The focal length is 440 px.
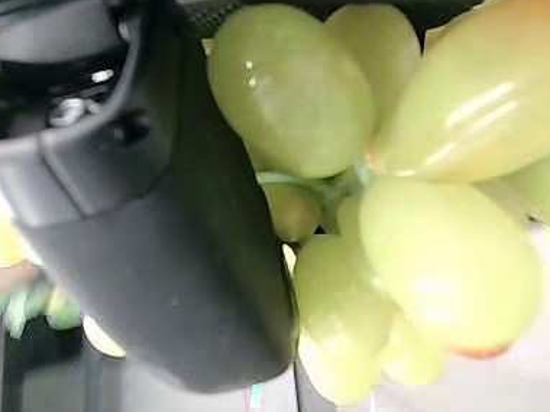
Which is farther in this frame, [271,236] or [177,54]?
[271,236]

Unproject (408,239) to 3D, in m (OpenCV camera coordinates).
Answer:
(0.023, 0.006, 0.075)

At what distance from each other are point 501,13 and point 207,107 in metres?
0.046

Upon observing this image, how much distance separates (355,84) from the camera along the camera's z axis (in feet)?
0.234

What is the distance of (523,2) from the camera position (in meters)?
0.061

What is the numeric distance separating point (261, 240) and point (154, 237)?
1.00 inches

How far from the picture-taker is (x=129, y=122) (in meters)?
0.054

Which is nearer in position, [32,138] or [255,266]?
[32,138]

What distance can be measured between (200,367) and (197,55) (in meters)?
0.058

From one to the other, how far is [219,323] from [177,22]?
0.051 meters

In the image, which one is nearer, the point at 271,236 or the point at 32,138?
the point at 32,138

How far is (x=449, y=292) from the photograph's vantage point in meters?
0.069

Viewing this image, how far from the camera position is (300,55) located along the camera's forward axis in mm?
67

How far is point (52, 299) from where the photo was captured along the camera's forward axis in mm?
403

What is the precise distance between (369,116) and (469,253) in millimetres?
27

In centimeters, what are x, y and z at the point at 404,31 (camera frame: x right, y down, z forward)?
(2.3, -3.1, 7.6)

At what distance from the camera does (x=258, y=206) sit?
0.084 m

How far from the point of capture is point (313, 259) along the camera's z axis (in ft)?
0.325

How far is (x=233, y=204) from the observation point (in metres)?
0.074

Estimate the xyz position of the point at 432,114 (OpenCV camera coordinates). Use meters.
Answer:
(0.026, -0.015, 0.071)

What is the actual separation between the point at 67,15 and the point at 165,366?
2.45 inches
